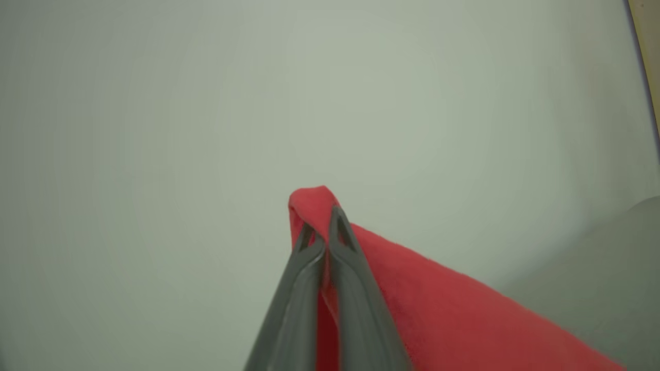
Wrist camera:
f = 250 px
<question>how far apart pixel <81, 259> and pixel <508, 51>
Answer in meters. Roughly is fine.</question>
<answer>approx. 1.34 meters</answer>
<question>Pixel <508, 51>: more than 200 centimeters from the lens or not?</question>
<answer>no</answer>
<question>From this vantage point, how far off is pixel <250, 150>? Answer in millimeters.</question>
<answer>approx. 624 millimeters</answer>
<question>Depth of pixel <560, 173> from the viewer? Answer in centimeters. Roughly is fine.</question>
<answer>approx. 89 centimeters</answer>
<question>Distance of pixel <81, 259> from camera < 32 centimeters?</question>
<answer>no</answer>
